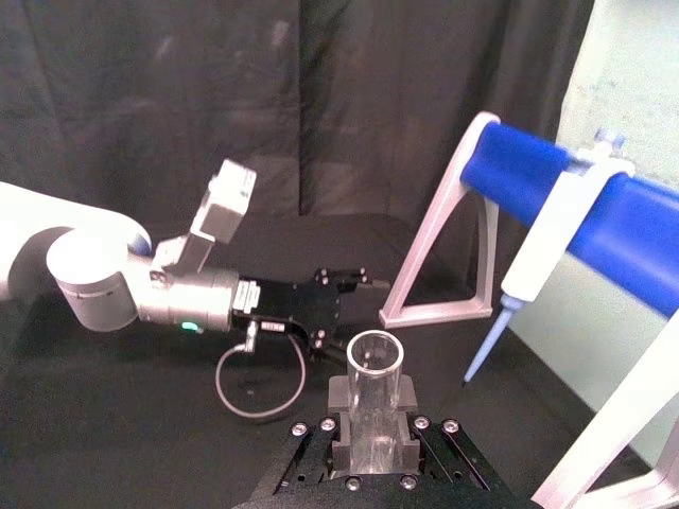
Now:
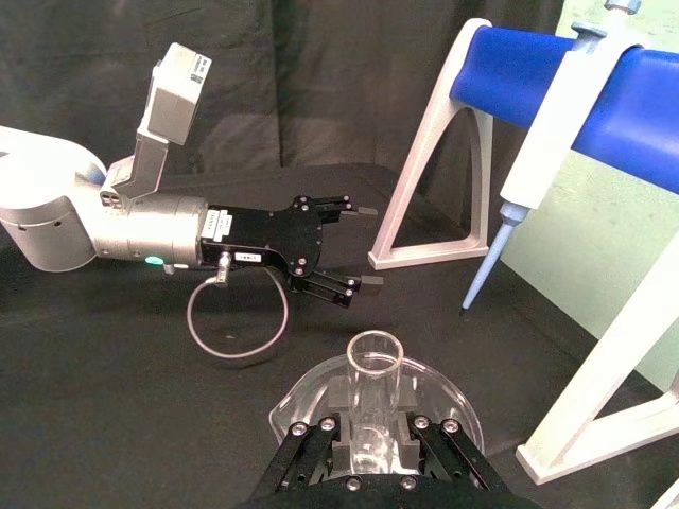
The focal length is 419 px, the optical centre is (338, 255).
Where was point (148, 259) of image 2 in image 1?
[184, 324]
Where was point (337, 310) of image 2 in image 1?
hidden
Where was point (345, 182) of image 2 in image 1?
[360, 234]
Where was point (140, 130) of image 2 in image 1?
[193, 230]
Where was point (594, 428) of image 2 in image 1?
[586, 501]
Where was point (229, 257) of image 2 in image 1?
[256, 326]
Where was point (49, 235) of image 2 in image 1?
[101, 303]
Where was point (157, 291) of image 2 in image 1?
[185, 342]
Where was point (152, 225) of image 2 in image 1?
[191, 297]
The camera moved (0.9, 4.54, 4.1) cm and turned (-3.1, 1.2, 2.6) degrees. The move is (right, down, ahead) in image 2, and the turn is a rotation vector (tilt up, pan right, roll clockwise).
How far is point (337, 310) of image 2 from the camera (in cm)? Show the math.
Match in image 1: hidden, so can't triangulate
Depth ~ 44.5 cm
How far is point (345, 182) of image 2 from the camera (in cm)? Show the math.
Match in image 1: (360, 234)
Lens distortion: small
Without the rotation = (360, 234) rotated by (3.1, -1.2, -2.6) degrees = (350, 210)
Parallax in y = 210 - 182 = 28 px
Pixels from centre = 210 - 255 = -45 px
Depth = (focal length * move down - pixels from centre * move ahead) / parallax = (419 * 4.54 - (-45) * 4.1) / 28 = (1902.26 - (-184.5)) / 28 = 2086.76 / 28 = 74.5 cm
